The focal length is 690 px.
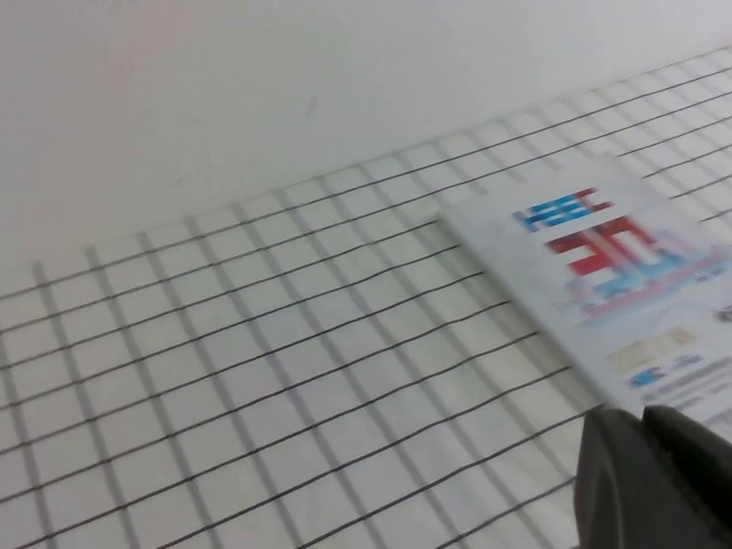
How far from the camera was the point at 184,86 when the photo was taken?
570 millimetres

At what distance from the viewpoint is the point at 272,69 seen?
0.593 metres

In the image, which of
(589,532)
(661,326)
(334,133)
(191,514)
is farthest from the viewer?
(334,133)

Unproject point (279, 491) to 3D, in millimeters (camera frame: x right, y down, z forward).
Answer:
(-58, 148, 492)

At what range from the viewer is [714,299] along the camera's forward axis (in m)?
0.590

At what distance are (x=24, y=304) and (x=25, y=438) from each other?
0.138 m

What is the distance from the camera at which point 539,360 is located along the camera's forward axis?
0.563m

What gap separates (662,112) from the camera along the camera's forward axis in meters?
0.782

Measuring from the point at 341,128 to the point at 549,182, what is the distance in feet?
0.711

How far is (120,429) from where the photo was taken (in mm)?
528

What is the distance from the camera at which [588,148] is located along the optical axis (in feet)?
2.443

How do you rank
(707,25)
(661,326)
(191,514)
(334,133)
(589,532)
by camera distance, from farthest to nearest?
(707,25)
(334,133)
(661,326)
(191,514)
(589,532)

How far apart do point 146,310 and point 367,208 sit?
234 millimetres

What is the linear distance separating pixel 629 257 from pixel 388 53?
0.286 meters

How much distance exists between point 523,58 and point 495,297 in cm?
27.2

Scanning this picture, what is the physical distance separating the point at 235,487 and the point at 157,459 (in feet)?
0.211

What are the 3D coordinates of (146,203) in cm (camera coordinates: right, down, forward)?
(-19.9, -7.5, 64.3)

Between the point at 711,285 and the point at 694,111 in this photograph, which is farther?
the point at 694,111

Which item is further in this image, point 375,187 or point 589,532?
point 375,187

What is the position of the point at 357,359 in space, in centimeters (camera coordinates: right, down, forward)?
(-0.3, 6.3, 56.8)

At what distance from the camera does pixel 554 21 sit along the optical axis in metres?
0.698

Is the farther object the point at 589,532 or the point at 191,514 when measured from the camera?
the point at 191,514

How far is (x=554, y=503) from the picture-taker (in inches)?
18.63
